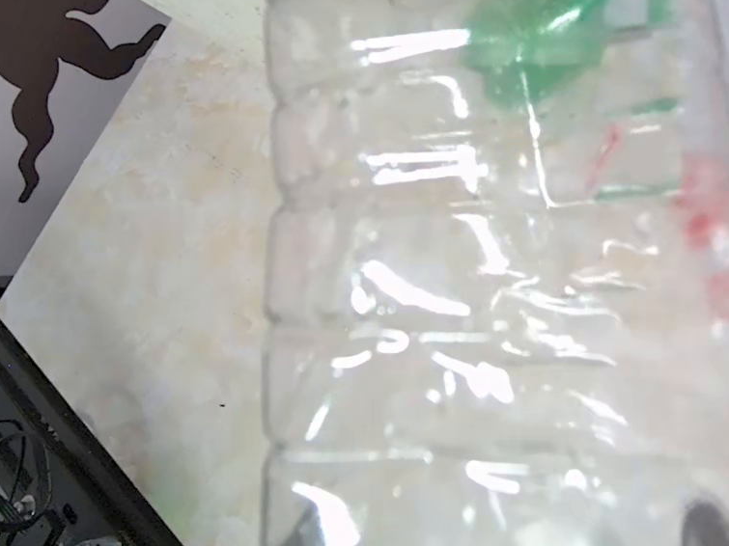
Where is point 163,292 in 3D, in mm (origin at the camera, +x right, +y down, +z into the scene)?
(-130, 8, 497)

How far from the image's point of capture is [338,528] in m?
0.077

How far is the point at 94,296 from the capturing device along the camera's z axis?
1.756 ft

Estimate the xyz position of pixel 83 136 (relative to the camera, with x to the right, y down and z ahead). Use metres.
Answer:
(-0.243, -0.121, 0.647)

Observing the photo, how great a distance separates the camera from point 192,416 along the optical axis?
456 mm

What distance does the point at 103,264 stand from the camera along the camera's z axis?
21.16 inches

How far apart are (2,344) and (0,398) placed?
4.0cm

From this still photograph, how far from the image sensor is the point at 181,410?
0.464m

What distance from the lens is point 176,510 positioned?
449mm

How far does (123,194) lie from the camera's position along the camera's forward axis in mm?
545

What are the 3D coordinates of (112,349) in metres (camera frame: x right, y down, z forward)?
(-0.164, 0.044, 0.510)

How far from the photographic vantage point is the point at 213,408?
44.8 cm

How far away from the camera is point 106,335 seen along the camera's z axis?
517mm
